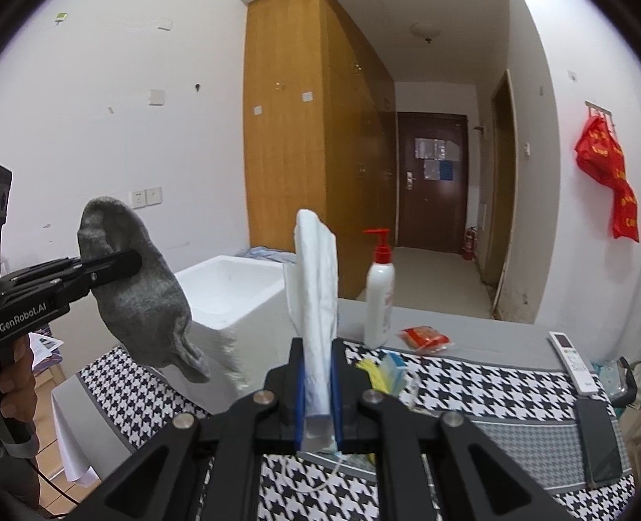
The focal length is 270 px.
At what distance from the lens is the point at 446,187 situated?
3368mm

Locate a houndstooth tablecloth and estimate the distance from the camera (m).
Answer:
(467, 385), 0.317 m

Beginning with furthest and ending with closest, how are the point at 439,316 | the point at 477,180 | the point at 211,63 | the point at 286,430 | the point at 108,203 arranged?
the point at 477,180, the point at 211,63, the point at 439,316, the point at 108,203, the point at 286,430

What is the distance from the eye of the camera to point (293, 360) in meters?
0.097

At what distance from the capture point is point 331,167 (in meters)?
1.511

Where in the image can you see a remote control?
(574, 360)

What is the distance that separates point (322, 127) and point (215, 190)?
728 mm

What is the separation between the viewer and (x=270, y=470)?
213 mm

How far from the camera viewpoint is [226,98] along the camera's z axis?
1.379 metres

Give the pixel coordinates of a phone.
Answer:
[597,445]

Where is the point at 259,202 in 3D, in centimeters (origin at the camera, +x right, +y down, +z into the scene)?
(-40.2, -39.1, 169.7)

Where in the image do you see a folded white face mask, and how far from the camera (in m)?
(316, 278), 0.122 m

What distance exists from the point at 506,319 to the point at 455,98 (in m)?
3.131

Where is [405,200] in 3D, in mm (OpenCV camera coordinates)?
(1253, -894, 3681)

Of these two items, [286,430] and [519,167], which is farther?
[519,167]

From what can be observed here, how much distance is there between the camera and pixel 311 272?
123 millimetres

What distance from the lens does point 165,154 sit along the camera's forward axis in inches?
43.39

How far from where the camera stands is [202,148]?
1314mm

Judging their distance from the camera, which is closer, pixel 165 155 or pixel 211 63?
pixel 165 155

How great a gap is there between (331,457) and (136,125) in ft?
4.643

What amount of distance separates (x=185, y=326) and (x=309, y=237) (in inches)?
5.30

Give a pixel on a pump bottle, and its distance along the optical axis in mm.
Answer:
(379,295), 399 mm
